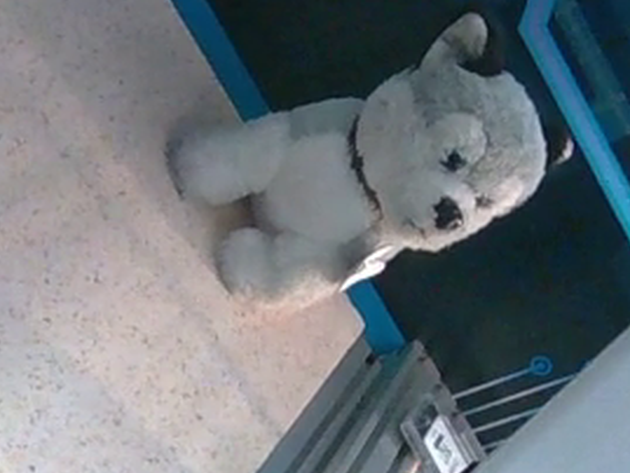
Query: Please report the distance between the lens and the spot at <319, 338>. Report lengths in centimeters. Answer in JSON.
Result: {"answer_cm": 67.8}
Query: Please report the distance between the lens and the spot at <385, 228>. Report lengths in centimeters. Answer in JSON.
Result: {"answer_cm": 56.7}
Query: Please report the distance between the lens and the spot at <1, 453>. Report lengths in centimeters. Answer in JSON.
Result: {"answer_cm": 41.2}
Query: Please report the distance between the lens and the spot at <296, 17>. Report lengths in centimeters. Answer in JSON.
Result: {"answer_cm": 74.3}
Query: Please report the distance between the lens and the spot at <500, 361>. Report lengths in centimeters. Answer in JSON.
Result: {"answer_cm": 77.6}
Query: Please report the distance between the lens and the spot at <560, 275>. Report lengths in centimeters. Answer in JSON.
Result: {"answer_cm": 73.4}
